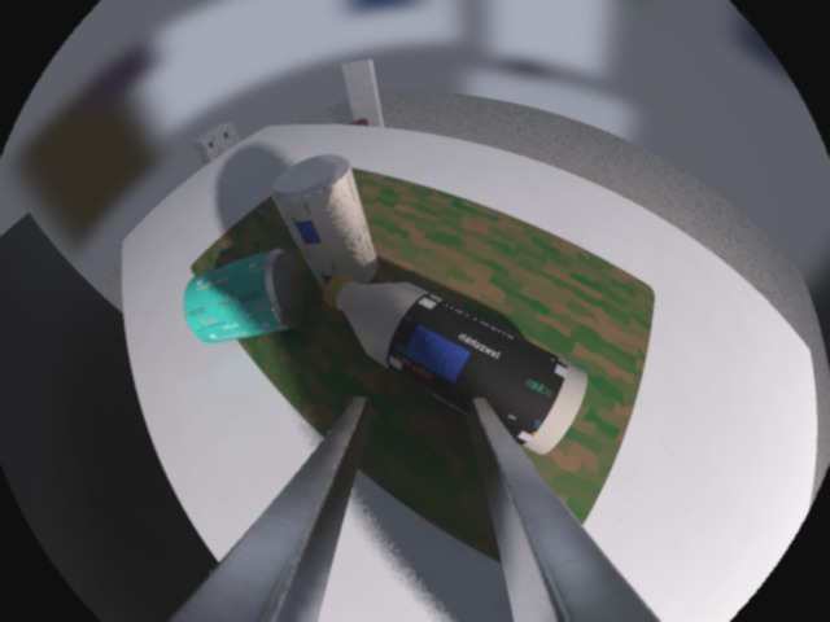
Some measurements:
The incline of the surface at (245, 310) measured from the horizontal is 59 deg.
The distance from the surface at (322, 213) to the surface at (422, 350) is 120 millimeters.
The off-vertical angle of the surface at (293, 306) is 0 deg.
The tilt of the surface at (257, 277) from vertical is 68 deg.
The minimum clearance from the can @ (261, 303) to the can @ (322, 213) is 13 millimeters.
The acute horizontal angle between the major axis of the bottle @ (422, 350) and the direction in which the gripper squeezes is 33 deg.
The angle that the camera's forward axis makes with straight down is 34 deg.
